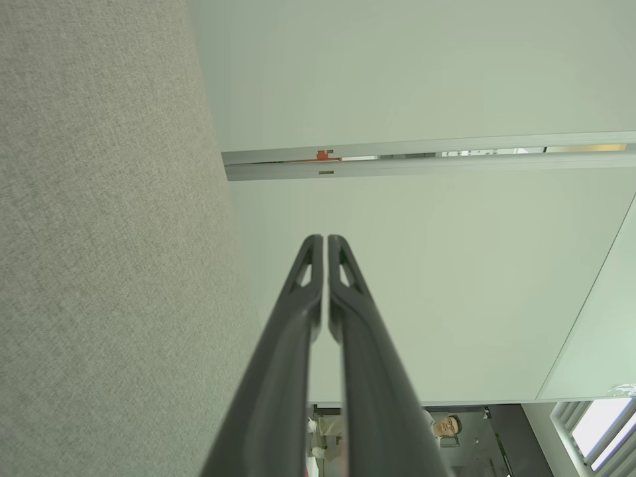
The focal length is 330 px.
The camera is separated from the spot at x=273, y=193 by 80.2cm.
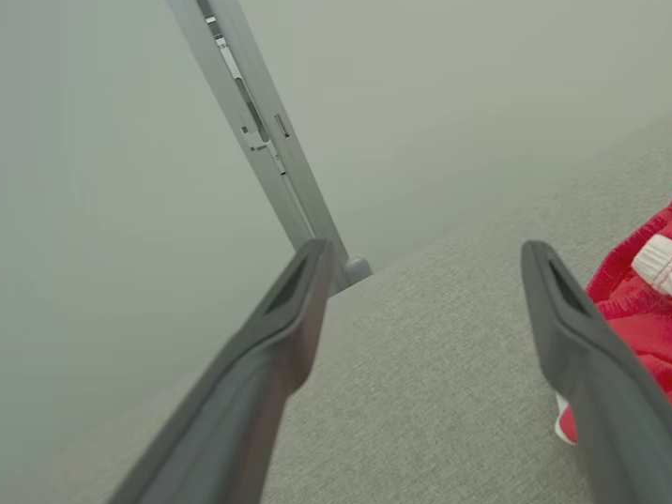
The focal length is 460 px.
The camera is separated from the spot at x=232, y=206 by 71.5cm.
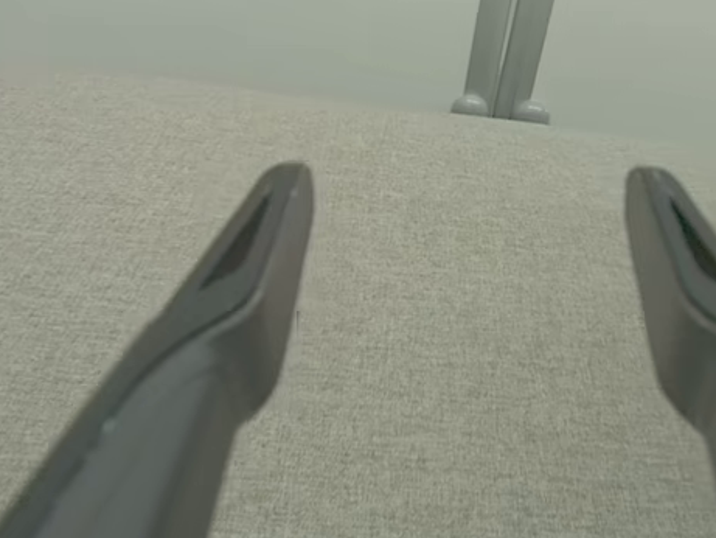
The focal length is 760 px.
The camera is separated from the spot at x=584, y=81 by 78.1cm.
